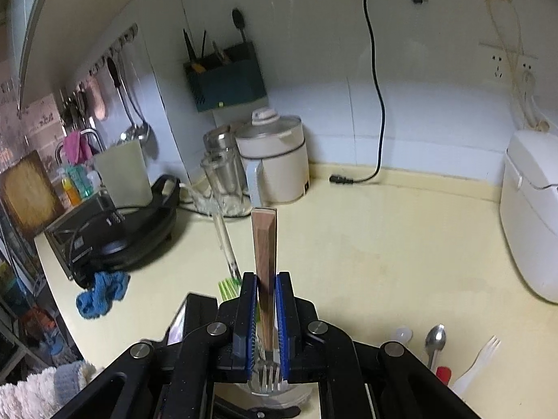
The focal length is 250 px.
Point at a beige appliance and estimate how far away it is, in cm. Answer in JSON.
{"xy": [272, 145], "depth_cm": 53.0}
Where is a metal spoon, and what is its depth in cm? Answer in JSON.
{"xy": [436, 338], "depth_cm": 23.3}
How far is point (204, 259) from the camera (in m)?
0.507
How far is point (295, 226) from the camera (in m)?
0.540
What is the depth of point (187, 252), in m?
0.541
